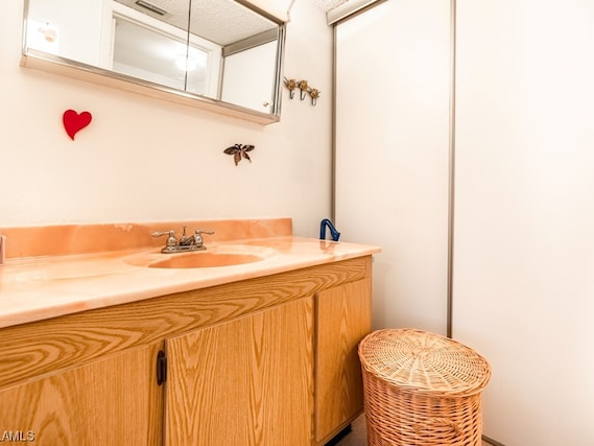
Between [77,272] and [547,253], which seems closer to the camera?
[77,272]

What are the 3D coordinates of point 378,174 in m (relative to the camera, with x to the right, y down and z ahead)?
(0.45, -0.27, 1.62)

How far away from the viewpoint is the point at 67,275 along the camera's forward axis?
724mm

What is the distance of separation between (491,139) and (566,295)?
657 mm

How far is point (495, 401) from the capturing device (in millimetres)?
1225

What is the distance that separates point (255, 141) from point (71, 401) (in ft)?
4.00

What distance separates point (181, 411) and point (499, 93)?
5.12 ft

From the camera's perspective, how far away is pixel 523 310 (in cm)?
116

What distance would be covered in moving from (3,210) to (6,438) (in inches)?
26.8

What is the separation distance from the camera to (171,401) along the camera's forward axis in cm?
67

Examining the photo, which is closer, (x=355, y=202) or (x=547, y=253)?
(x=547, y=253)

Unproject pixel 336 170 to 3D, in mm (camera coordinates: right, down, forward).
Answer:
(249, -329, 1844)

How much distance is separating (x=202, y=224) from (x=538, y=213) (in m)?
1.35

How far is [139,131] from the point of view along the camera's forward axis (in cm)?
112

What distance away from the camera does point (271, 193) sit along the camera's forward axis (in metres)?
1.57

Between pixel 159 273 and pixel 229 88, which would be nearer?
pixel 159 273

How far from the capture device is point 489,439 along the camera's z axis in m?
1.25

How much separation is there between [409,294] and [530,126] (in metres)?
0.88

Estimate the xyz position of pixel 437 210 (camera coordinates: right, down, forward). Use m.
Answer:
(0.67, -0.06, 1.39)

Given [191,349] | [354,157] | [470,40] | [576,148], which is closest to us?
[191,349]

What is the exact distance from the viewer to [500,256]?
1.21 m

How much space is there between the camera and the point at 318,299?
1.03 meters

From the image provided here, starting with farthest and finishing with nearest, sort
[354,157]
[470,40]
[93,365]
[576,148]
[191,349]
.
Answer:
[354,157] → [470,40] → [576,148] → [191,349] → [93,365]
